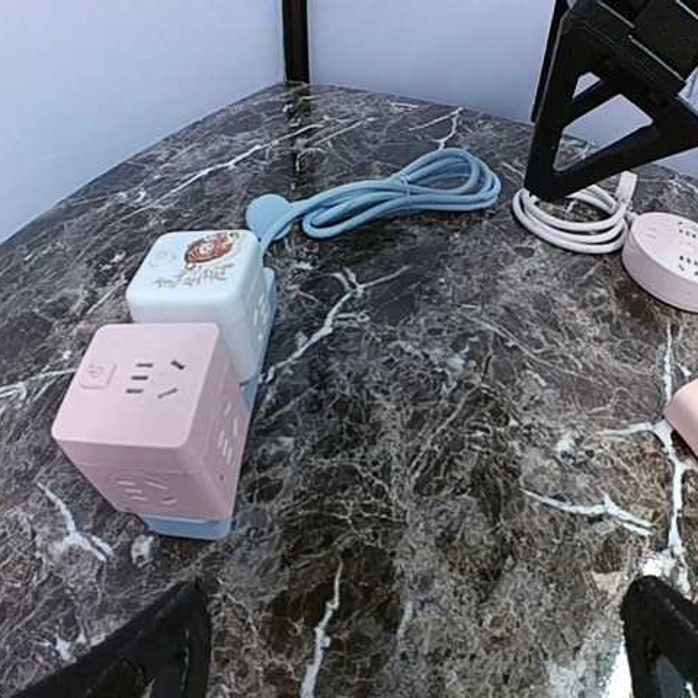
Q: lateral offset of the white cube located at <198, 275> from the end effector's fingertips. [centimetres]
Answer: 10 cm left to line up with the white cube located at <198, 275>.
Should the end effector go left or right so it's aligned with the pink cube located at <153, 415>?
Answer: left
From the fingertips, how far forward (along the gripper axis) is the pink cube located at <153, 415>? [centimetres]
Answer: 7 cm in the pointing direction.
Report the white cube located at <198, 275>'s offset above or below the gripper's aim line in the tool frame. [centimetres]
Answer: For the arm to point straight at the white cube located at <198, 275>, its up/down shift in gripper coordinates is 3 cm up.
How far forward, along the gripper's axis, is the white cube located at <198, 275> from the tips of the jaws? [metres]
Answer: 0.14 m forward.
